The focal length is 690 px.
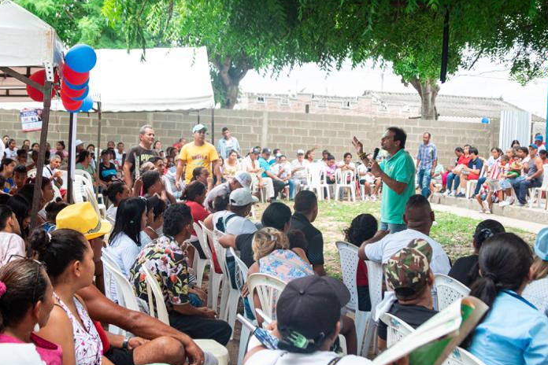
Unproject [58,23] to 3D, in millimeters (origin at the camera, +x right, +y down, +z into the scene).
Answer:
(-7214, -5312, 22554)

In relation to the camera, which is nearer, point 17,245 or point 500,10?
point 17,245

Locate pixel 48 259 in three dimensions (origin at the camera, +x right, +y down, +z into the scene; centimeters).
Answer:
(-105, 36, 319)

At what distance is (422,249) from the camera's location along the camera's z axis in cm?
358

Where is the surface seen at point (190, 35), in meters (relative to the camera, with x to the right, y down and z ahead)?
(-0.96, -1.70, 7.80)

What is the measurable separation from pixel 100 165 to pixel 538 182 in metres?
11.1

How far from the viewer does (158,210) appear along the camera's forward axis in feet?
18.9

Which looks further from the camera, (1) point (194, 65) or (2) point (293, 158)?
(2) point (293, 158)

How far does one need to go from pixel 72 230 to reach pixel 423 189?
1630cm

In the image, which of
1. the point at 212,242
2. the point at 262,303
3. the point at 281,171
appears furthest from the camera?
the point at 281,171

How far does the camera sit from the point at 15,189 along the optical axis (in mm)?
9289

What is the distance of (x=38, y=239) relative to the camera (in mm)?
3320

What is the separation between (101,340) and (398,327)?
5.15ft

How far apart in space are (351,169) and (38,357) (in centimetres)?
1990

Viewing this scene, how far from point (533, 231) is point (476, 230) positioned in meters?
10.3

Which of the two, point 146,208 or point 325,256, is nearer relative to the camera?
point 146,208

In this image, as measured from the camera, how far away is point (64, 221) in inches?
152

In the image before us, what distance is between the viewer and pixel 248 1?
630 centimetres

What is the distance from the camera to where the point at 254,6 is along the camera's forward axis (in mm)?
6372

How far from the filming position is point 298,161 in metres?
21.4

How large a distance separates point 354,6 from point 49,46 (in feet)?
8.89

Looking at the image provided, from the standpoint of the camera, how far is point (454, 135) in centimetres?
2503

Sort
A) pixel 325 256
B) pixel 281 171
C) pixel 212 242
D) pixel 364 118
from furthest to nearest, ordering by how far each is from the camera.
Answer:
pixel 364 118 > pixel 281 171 > pixel 325 256 > pixel 212 242
